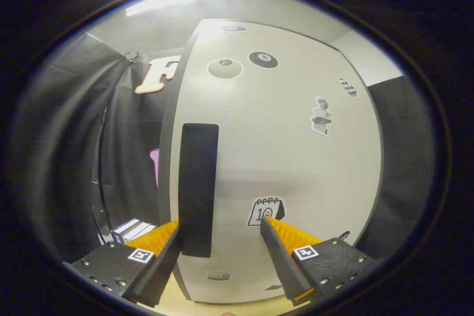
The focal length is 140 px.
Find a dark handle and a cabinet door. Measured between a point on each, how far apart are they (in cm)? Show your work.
Dark handle: at (199, 188), depth ≈ 9.3 cm
Cabinet door: at (292, 175), depth ≈ 12.0 cm
Offset in the image plane ≈ 7.8 cm
Depth offset = 12.0 - 9.3 = 2.7 cm
Distance = sqrt(offset in the image plane^2 + depth offset^2) = sqrt(7.8^2 + 2.7^2) = 8.3 cm
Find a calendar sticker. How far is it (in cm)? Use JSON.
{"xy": [266, 211], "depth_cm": 12.1}
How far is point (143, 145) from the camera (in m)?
0.57
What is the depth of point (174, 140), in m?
0.12
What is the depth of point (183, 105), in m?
0.12
